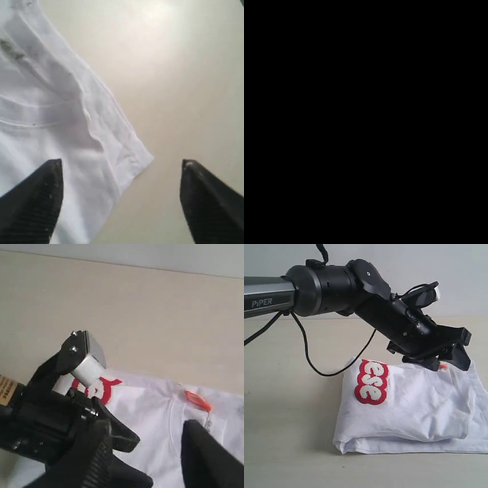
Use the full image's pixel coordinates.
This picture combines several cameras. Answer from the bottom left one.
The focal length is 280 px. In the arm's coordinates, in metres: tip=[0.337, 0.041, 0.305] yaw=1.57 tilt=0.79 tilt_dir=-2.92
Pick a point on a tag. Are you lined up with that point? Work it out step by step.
Tag: at (197, 400)
Going straight down, the gripper lands at: (190, 474)
Error right in the image ≈ 0.017 m
Error up in the image ≈ 0.115 m
Image right, in the arm's axes = (cos(yaw), sin(yaw)) = (cos(1.57), sin(1.57)) = (0.001, 1.000)
Image up, in the arm's axes = (-sin(yaw), cos(yaw)) = (-1.000, 0.001)
Move = error right × image right + error up × image up = 0.017 × (0.001, 1.000) + 0.115 × (-1.000, 0.001) = (-0.115, 0.017) m
Goal = tip + move = (0.337, 0.041) + (-0.115, 0.017) = (0.222, 0.058) m
Length of the move = √((-0.115)² + 0.017²) = 0.116 m
Lined up (within 0.02 m)? 0.116 ≥ 0.02, so no
